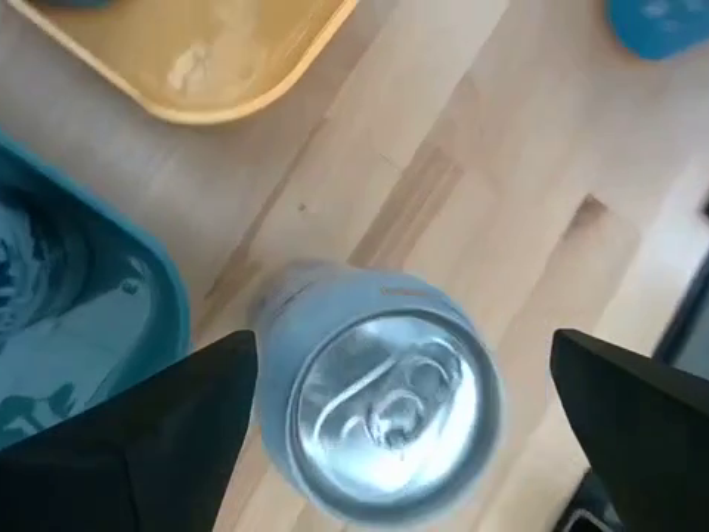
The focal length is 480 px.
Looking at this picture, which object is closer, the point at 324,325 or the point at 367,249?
the point at 324,325

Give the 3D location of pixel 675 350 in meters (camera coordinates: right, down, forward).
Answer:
(0.194, 0.051, 0.283)

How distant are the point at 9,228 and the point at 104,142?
0.291 feet

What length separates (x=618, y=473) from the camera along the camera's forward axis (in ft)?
0.272

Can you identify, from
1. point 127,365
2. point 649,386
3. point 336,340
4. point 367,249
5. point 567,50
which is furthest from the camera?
point 567,50

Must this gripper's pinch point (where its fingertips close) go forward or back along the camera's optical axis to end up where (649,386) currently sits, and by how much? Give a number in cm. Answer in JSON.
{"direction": "back", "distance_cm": 3.4}

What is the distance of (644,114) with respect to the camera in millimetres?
270

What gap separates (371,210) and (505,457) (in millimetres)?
154

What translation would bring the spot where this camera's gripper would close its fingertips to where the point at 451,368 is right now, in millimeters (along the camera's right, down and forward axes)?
(13, 5, 9)

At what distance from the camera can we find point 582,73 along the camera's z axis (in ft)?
0.848

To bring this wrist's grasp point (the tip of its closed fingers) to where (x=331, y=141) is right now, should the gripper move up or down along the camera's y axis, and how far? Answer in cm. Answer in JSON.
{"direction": "up", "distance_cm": 7.9}

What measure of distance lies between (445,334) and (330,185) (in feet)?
0.421

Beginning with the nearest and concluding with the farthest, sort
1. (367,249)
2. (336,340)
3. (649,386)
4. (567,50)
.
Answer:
(649,386) → (336,340) → (367,249) → (567,50)

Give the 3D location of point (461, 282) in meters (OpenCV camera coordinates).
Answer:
(0.056, 0.009, 0.247)

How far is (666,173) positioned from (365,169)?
183 mm

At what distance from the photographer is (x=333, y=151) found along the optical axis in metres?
0.228

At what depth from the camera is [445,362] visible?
118 mm

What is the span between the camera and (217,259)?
0.714 feet

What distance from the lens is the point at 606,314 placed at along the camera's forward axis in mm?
270

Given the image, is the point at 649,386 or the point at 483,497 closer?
the point at 649,386

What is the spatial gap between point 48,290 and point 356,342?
0.110 m

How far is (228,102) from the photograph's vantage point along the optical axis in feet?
0.694

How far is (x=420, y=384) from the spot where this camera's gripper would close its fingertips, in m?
0.013

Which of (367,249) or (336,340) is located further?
(367,249)

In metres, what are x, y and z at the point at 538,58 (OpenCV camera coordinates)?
(0.097, -0.110, 0.252)

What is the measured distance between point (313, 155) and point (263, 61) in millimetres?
47

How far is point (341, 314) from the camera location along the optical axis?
0.115 metres
